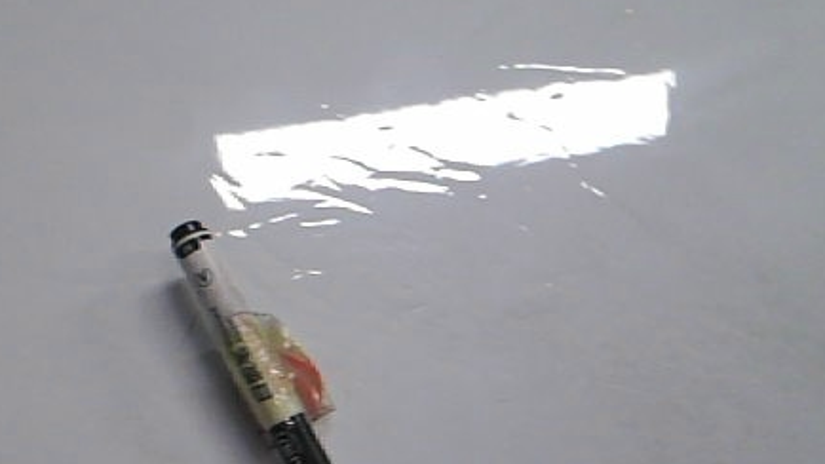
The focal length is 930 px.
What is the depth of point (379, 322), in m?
0.36
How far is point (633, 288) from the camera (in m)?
0.37
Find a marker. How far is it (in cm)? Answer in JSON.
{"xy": [259, 373], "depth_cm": 31.7}
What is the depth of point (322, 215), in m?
0.37
